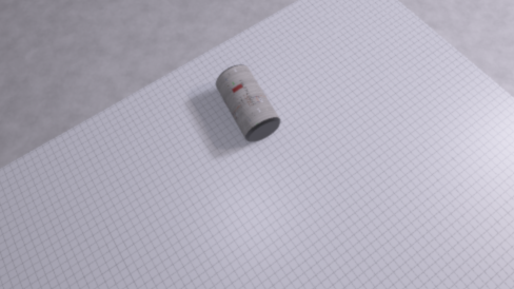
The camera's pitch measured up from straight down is 22 deg.
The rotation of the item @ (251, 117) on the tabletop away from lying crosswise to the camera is 62 deg.
